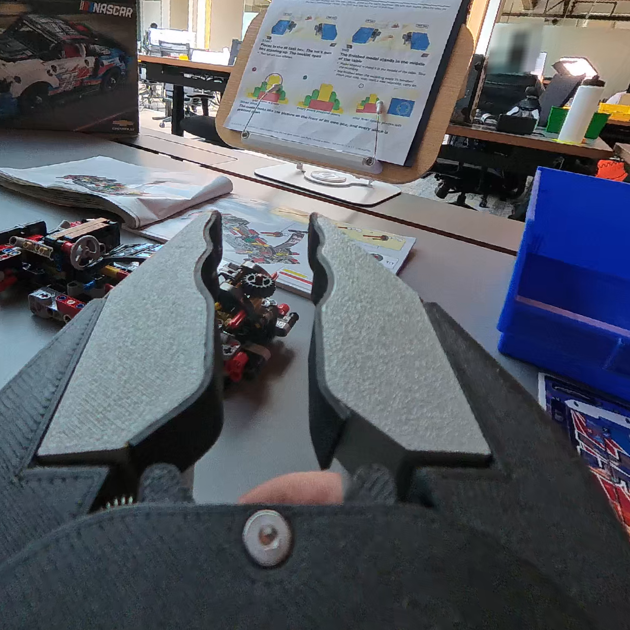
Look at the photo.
The wooden stand @ (437,127) is how far from the camera?
=> 52.7 centimeters.
How far back from the surface at (178,598) is the small geared sub-assembly @ (253,302) along the optical axis?
=> 19.4 centimeters.
How far away does the car @ (64,260) sit from the point where this was shot?
=> 25.6 centimeters.
